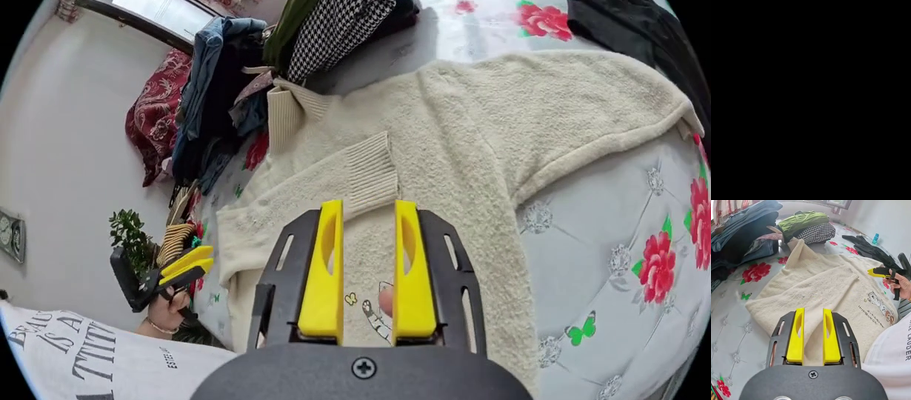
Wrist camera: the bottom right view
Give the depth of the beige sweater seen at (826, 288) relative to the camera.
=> 34.3 cm
